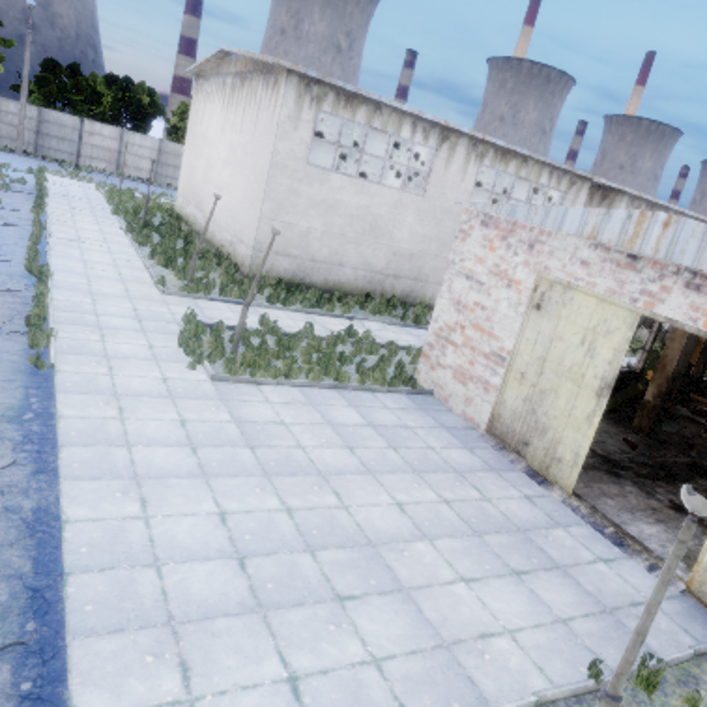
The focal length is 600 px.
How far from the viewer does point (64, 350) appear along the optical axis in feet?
42.7

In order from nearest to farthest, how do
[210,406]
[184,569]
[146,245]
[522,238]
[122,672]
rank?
[122,672]
[184,569]
[210,406]
[522,238]
[146,245]

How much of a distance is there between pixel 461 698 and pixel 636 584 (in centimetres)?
456

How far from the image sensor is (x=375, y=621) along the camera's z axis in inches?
284

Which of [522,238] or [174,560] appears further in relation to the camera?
[522,238]

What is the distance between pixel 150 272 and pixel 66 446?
12696 mm

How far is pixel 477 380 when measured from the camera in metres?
14.6

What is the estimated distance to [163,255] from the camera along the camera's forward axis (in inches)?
898

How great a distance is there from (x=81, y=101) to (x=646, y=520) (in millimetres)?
54563

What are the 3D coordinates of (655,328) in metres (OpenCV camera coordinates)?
(10.72, -0.88, 20.46)

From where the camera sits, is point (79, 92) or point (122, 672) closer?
point (122, 672)

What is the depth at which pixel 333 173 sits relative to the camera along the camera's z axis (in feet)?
79.0

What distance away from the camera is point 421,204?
26.2 meters

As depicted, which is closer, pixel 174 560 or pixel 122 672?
pixel 122 672

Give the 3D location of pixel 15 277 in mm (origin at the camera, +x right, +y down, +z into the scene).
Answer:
(-9155, -2054, 17122)

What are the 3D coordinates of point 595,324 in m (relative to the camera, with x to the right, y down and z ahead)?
(4.83, -0.57, 11.57)

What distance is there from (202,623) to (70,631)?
1.29 meters

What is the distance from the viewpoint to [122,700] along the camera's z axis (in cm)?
553

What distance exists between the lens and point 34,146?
158 feet

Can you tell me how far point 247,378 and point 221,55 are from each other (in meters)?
22.1

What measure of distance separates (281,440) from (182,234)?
20940 mm

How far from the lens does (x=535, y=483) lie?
12.2 metres

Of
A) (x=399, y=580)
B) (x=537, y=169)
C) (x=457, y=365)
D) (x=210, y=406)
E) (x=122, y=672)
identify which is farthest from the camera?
(x=537, y=169)
